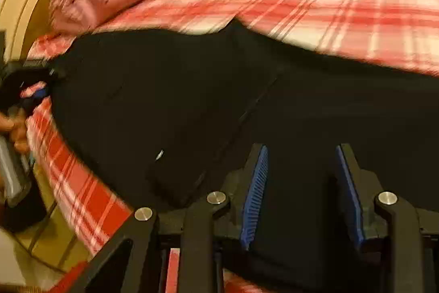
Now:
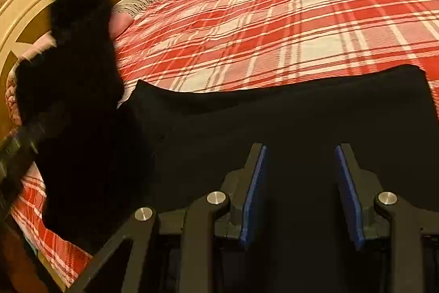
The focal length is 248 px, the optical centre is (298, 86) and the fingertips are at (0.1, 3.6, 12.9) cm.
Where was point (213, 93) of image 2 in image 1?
[329, 56]
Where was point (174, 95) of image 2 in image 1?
[276, 44]
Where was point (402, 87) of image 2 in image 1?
out of view
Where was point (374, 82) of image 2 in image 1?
out of view
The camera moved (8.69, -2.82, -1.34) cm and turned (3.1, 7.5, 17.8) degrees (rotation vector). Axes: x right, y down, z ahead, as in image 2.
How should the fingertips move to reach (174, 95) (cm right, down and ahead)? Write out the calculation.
In image 1: (276, 44)
Lens distortion: too large to triangulate
Depth by eye ~ 25.8 cm
Right of the camera ~ -14.2 cm
Down from the camera ~ 1.0 cm
From the fingertips = (right, down, depth) - fingertips = (-14.2, 1.0, 25.8) - (0.1, 3.6, 12.9) = (-14.3, -2.6, 12.9) cm
If I closed now, would that point be between the fingertips? no
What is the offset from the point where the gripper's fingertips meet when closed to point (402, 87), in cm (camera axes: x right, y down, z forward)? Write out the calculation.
In image 1: out of view, so can't triangulate
Depth by eye ~ 16.8 cm
Right of the camera ~ 7.5 cm
Down from the camera ~ 0.1 cm
From the fingertips = (right, down, depth) - fingertips = (7.5, 0.1, 16.8) - (0.1, 3.6, 12.9) = (7.4, -3.5, 3.9) cm
If I closed now, would that point be between the fingertips? no
